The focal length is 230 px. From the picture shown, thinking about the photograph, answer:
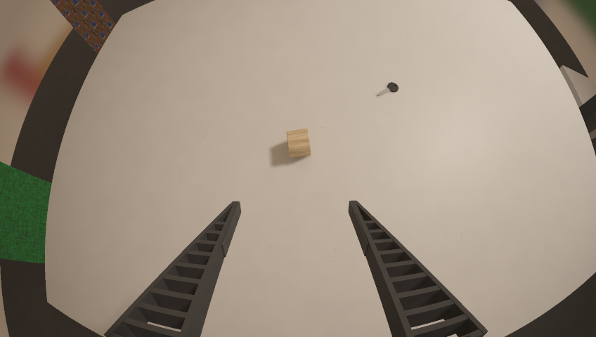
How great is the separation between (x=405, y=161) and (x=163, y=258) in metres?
0.438

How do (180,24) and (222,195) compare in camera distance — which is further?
(180,24)

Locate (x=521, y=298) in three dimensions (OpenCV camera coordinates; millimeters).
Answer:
(428, 248, 250)

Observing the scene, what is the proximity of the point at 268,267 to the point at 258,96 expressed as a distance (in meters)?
0.296

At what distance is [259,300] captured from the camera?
0.306 meters

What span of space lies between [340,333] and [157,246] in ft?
1.080

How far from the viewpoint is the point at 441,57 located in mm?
422

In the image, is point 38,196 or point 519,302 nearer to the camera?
point 519,302

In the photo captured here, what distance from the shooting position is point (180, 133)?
15.96 inches

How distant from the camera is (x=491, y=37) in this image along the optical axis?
44.6cm

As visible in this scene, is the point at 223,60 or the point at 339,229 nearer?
the point at 339,229

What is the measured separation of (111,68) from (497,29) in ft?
4.012

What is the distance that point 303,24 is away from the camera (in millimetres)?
474

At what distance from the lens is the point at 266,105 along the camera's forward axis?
1.336ft

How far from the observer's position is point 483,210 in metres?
0.315

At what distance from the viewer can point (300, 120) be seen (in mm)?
392

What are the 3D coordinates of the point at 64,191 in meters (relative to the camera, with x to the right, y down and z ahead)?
(-0.616, 0.060, 0.396)
